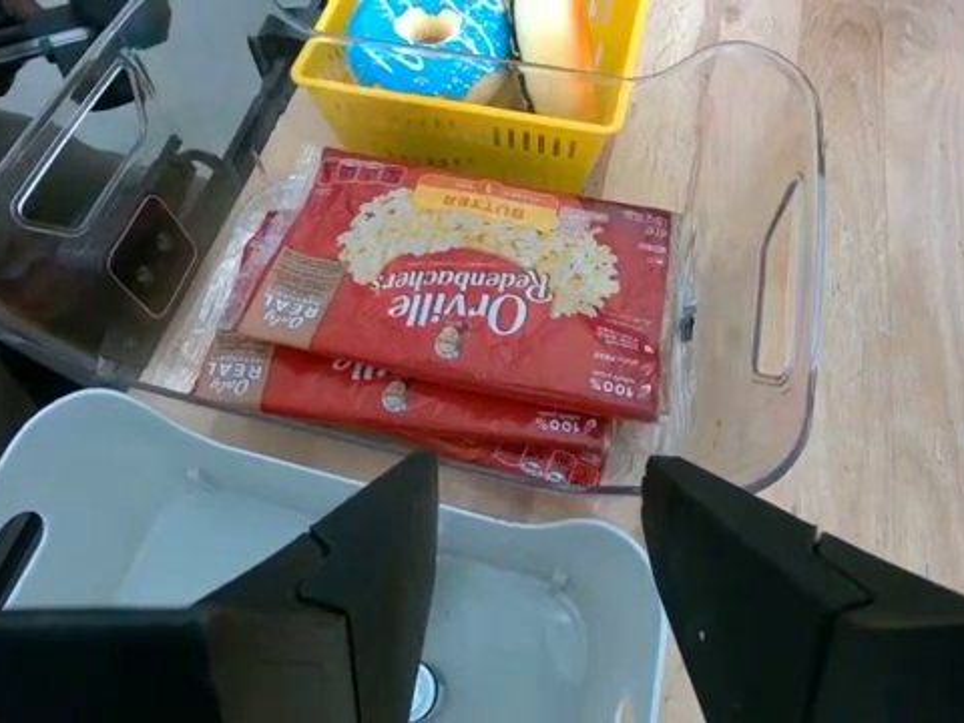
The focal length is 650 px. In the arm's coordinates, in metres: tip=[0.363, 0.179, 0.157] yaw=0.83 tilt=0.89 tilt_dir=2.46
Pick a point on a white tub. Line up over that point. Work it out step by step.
White tub: at (211, 543)
Where the gripper would land: (531, 620)
Error right in the picture ≈ -0.124 m
Error up in the picture ≈ 0.027 m
Picture right, in the arm's axes = (cos(yaw), sin(yaw)) = (cos(0.83), sin(0.83)) = (0.675, 0.738)
Picture up, in the arm's axes = (-sin(yaw), cos(yaw)) = (-0.738, 0.675)
Move = error right × picture right + error up × picture up = -0.124 × (0.675, 0.738) + 0.027 × (-0.738, 0.675) = (-0.104, -0.073) m
Target = tip + move = (0.363, 0.179) + (-0.104, -0.073) = (0.259, 0.106) m
Distance to move = √((-0.104)² + (-0.073)²) = 0.127 m
Lined up already (within 0.02 m)? 0.127 ≥ 0.02, so no
